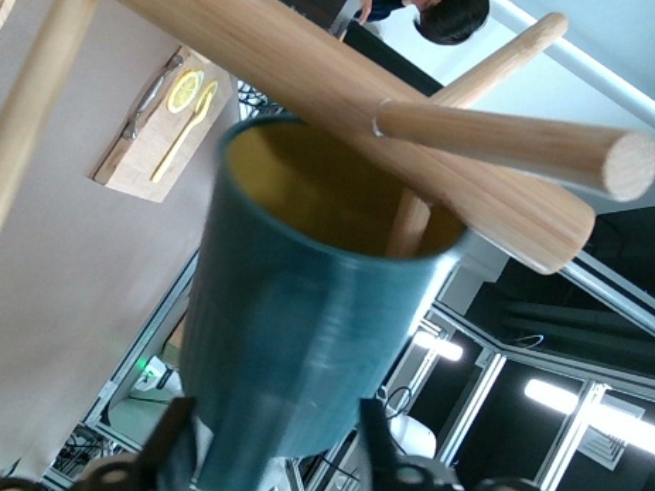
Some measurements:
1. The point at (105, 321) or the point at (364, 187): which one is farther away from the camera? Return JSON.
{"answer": "point at (105, 321)"}
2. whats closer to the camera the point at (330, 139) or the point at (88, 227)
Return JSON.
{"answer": "point at (330, 139)"}
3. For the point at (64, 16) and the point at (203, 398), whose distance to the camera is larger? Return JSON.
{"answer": "point at (203, 398)"}
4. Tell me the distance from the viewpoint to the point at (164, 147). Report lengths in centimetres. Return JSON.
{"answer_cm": 76.6}
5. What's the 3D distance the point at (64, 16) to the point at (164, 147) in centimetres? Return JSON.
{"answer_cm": 66.2}
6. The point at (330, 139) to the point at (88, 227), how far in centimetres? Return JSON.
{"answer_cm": 65.1}
